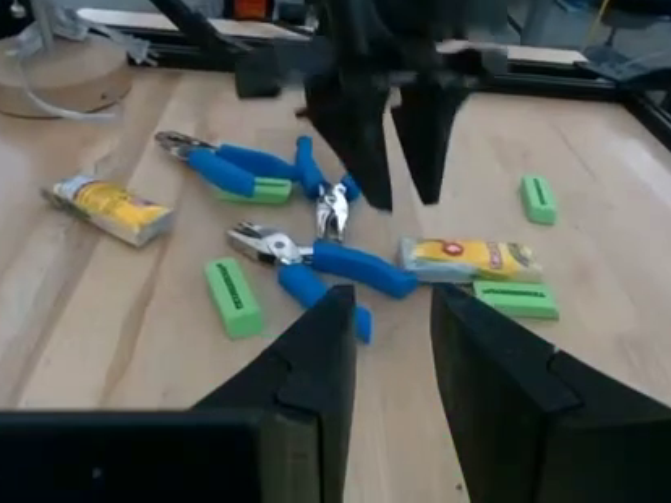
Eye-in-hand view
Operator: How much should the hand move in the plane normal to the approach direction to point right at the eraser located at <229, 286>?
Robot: 0.080 m left, 0.101 m down.
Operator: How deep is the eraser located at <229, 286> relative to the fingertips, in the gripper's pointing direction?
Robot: Approx. 0.196 m.
